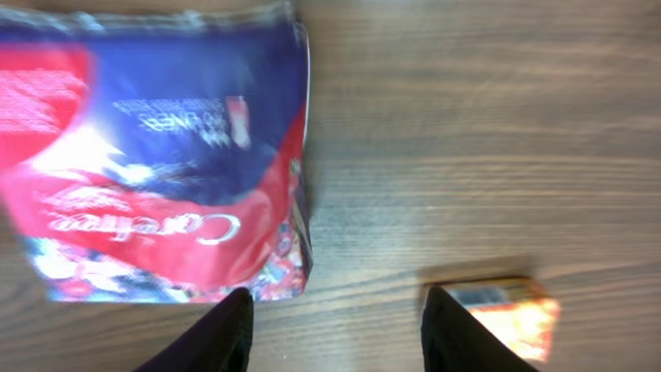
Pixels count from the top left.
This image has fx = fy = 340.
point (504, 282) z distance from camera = 9 inches
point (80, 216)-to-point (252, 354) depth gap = 5 inches
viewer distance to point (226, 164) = 5 inches
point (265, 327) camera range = 9 inches
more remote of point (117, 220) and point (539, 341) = point (539, 341)
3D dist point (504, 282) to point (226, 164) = 8 inches
